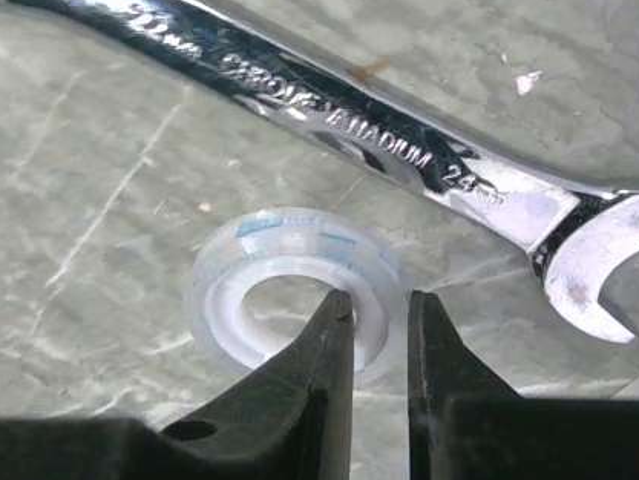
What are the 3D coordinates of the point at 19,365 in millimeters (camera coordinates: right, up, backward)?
(-90, -38, -217)

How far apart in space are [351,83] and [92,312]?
0.104m

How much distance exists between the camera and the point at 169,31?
0.154 m

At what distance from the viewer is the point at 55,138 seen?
0.578 ft

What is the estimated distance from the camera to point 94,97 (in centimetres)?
16.9

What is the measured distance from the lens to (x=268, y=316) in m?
0.195

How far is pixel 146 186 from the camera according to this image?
7.08 inches

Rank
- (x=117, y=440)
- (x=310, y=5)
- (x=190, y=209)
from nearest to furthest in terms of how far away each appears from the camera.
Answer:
(x=117, y=440)
(x=310, y=5)
(x=190, y=209)

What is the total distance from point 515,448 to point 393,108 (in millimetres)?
130

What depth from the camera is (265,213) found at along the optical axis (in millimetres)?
168

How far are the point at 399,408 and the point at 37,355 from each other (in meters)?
0.111

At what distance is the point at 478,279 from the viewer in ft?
0.595

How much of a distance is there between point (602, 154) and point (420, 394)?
101 millimetres

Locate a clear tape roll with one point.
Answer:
(258,289)

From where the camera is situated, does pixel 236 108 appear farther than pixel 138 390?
No

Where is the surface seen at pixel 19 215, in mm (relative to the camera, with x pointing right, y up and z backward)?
(-79, 7, -189)

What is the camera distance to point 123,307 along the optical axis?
201 mm

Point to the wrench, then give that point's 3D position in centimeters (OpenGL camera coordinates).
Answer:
(333, 112), at (0.4, 3.0, -15.8)

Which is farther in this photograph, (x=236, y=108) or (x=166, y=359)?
(x=166, y=359)
